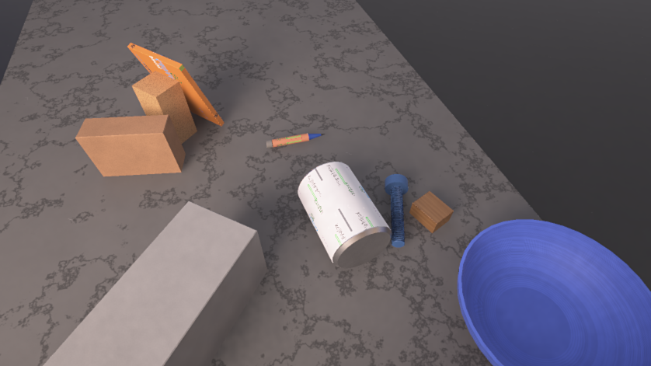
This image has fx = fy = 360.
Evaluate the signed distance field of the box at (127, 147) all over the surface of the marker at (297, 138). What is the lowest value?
4.8 inches.
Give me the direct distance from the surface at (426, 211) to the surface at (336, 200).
5.0 inches.
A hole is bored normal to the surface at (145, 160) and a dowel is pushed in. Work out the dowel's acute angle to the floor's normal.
90 deg.
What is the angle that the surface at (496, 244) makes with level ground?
57 deg.
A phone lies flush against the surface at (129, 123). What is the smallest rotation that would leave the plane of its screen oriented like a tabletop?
0 deg.
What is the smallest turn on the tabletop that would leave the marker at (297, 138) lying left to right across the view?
15 deg.
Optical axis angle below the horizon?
51 deg.
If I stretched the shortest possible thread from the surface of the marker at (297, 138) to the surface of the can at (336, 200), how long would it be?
4.3 inches.
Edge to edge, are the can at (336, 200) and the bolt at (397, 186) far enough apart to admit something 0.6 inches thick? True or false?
False.
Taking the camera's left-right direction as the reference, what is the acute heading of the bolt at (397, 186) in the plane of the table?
84 deg.
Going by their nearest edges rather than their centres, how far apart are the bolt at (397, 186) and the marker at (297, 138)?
5.1 inches.
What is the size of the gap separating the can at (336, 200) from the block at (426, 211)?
2.3 inches.
